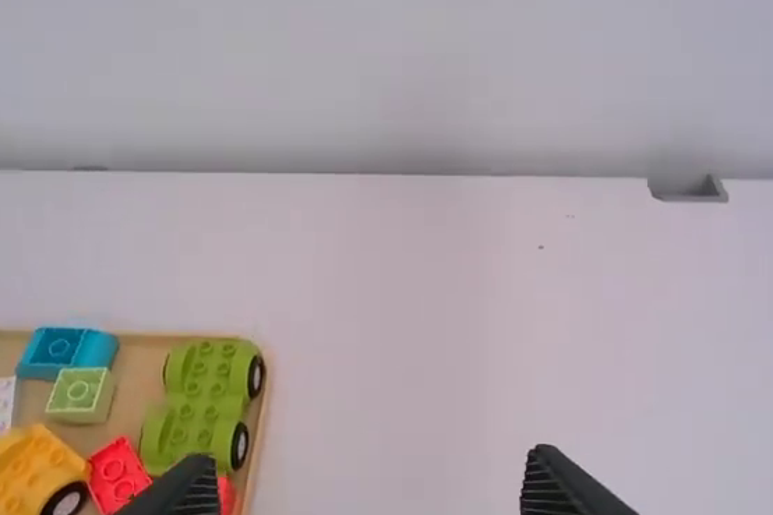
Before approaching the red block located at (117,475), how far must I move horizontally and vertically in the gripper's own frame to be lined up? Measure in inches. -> The alignment correction needed for the red block located at (117,475) in the gripper frame is 6 in left and 7 in down.
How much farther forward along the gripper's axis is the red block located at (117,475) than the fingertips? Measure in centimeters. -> The red block located at (117,475) is 17 cm ahead.
